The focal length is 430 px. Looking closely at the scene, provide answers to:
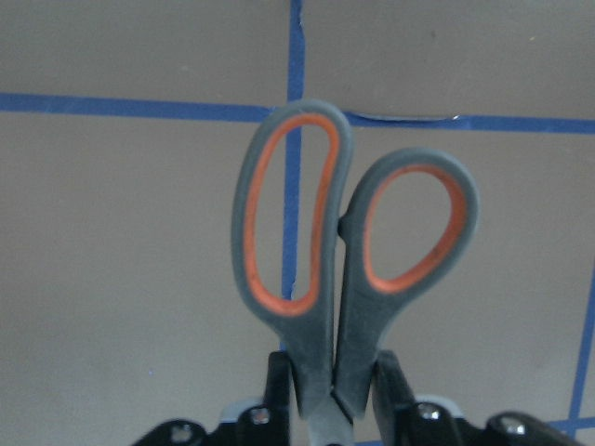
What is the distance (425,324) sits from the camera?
1.017 ft

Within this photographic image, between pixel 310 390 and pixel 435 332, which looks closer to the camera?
pixel 310 390

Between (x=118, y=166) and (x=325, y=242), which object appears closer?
(x=325, y=242)

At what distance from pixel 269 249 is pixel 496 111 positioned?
0.584ft

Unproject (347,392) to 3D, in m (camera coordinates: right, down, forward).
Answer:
(0.016, 0.057, 0.145)

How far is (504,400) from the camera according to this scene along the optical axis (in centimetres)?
33.5

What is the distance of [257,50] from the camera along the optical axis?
256 mm

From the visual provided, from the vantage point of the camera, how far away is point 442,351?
31.7cm

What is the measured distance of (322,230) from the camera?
0.141 meters

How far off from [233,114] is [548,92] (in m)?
0.213

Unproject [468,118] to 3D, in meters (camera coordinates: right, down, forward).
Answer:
(0.112, -0.071, 0.286)

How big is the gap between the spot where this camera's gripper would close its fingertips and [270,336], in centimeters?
13.6

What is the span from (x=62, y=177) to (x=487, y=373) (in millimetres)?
323

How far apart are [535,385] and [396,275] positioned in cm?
15.2

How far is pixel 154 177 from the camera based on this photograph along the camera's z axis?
0.259m

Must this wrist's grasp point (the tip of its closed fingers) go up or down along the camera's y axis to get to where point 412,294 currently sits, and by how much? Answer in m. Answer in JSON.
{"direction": "up", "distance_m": 0.034}

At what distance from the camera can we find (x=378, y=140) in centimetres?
27.9

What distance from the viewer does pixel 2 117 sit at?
9.41 inches

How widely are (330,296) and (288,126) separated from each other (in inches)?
5.61

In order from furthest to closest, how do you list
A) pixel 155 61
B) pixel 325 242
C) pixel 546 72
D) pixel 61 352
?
1. pixel 546 72
2. pixel 61 352
3. pixel 155 61
4. pixel 325 242

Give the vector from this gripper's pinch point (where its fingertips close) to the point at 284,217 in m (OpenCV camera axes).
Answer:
(-0.021, -0.062, 0.117)

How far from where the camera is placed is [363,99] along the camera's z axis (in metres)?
0.272

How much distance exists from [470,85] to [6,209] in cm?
29.5

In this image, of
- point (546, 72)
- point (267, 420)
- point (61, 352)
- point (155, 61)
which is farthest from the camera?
point (546, 72)

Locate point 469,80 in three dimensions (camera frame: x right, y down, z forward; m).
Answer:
(0.111, -0.094, 0.282)

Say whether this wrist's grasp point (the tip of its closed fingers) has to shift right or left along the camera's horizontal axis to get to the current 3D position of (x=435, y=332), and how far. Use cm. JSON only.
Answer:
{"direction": "right", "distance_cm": 8.7}

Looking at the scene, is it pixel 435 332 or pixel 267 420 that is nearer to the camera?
pixel 267 420
